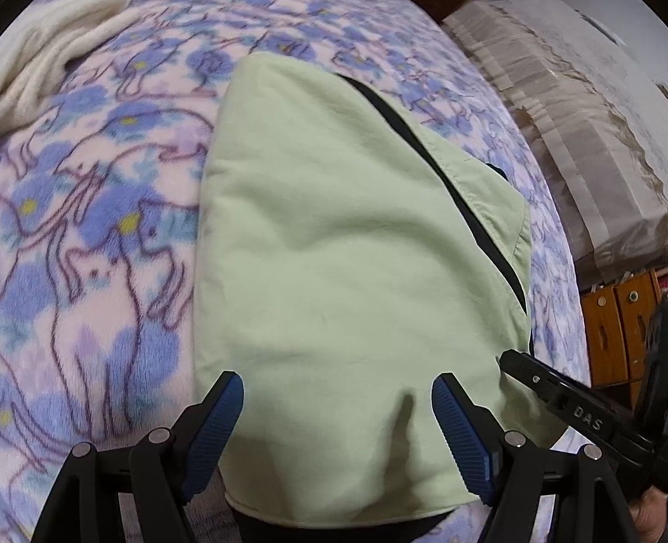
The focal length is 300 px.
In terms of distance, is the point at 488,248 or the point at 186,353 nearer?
the point at 186,353

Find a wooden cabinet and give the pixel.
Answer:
(626, 320)

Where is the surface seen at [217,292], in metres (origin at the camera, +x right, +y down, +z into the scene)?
(-0.050, 0.008, 0.120)

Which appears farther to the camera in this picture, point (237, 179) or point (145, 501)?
point (237, 179)

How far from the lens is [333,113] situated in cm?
16.8

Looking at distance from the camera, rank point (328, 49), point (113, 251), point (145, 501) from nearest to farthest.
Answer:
point (145, 501) → point (113, 251) → point (328, 49)

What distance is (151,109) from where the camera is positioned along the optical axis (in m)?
0.168

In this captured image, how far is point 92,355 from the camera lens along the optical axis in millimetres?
106

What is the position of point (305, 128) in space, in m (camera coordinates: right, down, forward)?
(-0.016, -0.082, 0.156)

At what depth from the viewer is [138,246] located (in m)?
0.139

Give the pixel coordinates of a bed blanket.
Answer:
(69, 213)

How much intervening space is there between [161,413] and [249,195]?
11.4 cm

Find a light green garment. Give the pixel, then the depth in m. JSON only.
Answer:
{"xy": [335, 242], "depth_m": 0.149}

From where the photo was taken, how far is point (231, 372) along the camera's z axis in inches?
3.88

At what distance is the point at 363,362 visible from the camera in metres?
0.128

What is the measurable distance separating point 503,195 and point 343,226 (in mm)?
188

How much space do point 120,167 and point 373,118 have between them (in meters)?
0.166

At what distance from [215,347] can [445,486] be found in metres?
0.131

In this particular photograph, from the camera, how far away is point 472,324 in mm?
184

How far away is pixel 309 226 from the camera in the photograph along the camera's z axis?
5.70 inches
